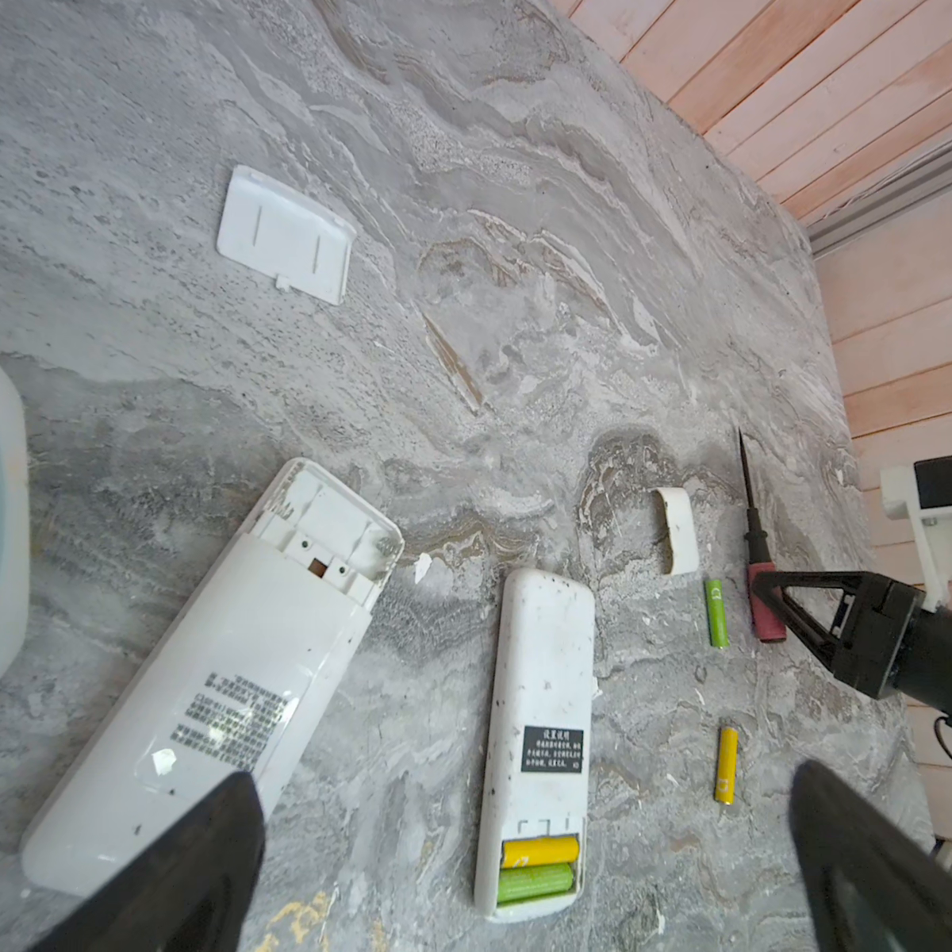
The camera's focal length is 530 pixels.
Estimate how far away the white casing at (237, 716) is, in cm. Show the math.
Real span: about 5.4 cm
Edge pixels: (150, 655), (299, 760)
Span in pixels = sqrt((299 - 150)^2 + (760 - 655)^2) = 182 px
Distance = focal length * real span / span in pixels = 530 * 5.4 / 182 = 15.7 cm
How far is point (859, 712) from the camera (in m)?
0.516
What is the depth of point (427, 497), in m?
0.240
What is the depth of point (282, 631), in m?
0.174
